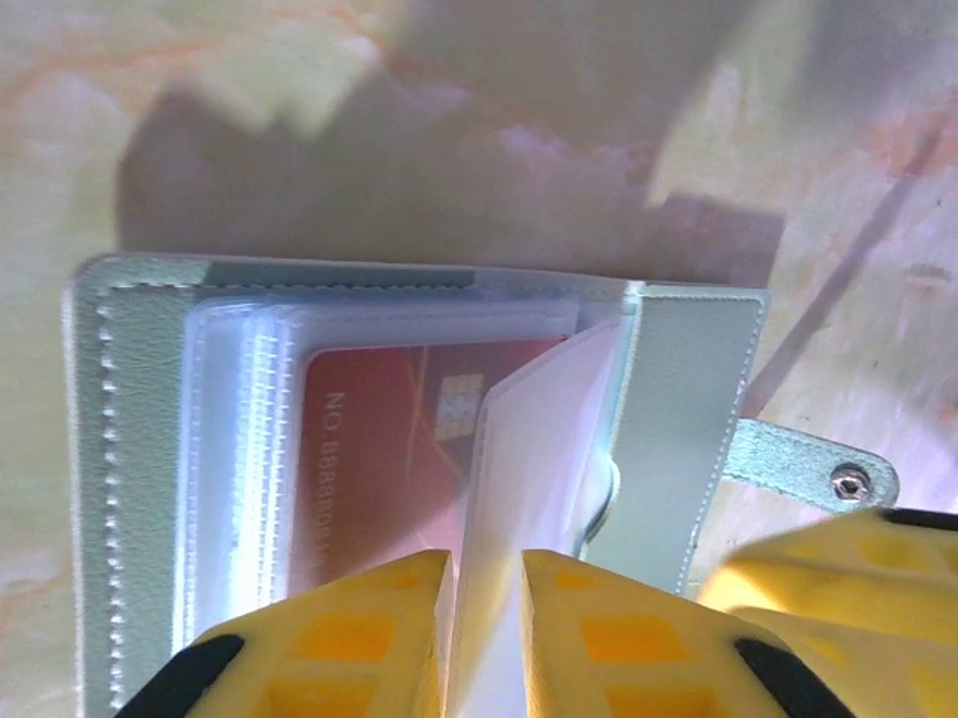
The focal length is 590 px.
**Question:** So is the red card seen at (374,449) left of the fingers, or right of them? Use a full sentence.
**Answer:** Horizontally, the red card seen at (374,449) is offset from the gripper to the left.

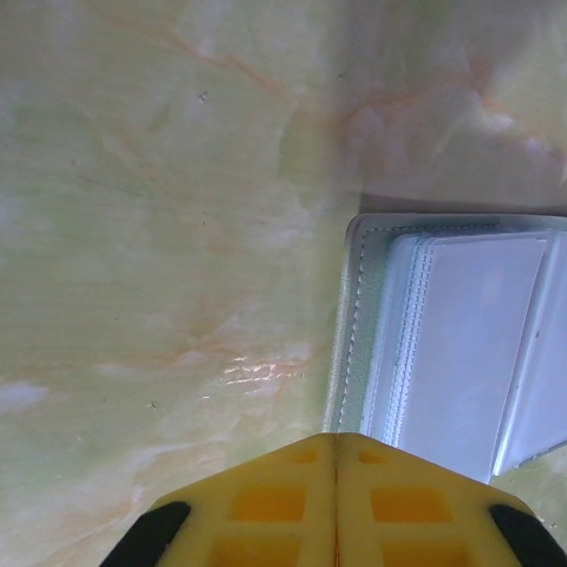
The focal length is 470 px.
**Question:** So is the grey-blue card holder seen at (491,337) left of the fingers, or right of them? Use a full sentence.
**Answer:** Horizontally, the grey-blue card holder seen at (491,337) is offset from the gripper to the right.

